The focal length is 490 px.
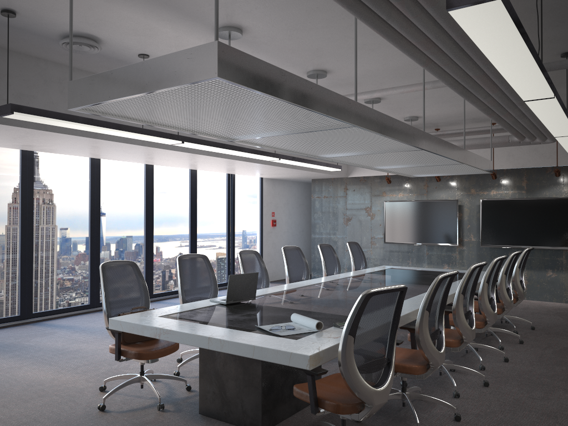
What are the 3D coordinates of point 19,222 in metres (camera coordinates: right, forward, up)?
(-3.90, 7.25, -0.14)

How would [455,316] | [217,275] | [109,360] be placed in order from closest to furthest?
[455,316] → [109,360] → [217,275]

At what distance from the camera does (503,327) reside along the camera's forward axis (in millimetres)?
7042

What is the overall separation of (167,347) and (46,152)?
15.7 feet

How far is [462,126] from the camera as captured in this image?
9.52m

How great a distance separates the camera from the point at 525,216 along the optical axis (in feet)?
30.7

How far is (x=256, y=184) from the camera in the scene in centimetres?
1184

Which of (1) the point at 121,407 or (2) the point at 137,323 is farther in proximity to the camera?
(1) the point at 121,407

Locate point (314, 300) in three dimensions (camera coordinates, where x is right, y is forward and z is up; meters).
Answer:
(0.30, 4.83, -0.86)

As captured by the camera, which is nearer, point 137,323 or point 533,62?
point 533,62

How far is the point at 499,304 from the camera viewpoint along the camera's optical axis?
20.7 ft

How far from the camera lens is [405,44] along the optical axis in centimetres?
356

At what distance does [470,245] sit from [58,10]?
8.51 m

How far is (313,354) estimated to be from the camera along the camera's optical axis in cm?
291

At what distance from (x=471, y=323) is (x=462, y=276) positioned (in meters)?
2.41

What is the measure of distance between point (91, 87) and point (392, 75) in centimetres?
406

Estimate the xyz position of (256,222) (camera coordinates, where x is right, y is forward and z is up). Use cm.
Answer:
(-66, 1182, -22)

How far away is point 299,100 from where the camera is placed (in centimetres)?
322

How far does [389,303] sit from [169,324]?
1684 mm

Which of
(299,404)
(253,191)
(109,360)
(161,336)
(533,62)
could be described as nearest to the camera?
(533,62)

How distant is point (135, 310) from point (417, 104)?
17.6ft

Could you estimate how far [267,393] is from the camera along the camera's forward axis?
11.8 feet

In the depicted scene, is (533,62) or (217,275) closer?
(533,62)
